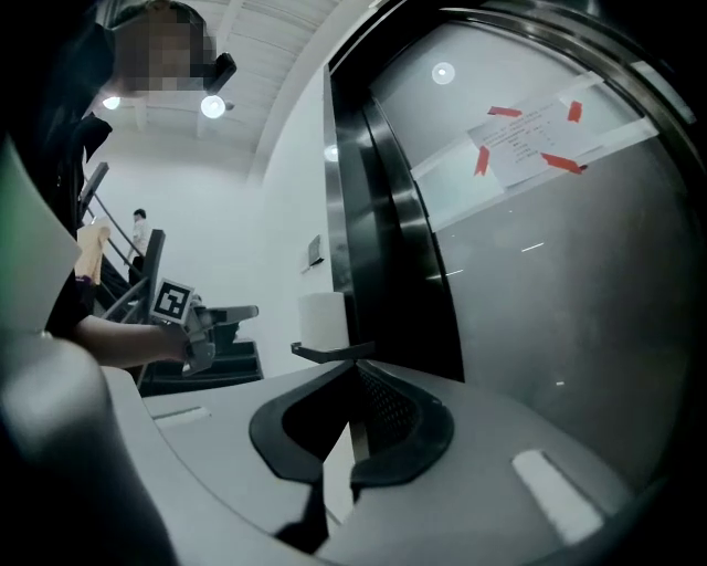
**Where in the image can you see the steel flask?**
I can't find the steel flask in this picture.

**Please identify which of the spot at [319, 291] and the spot at [302, 251] is nearest the camera.**
That's the spot at [319, 291].

**Point to the roll.**
[322, 320]

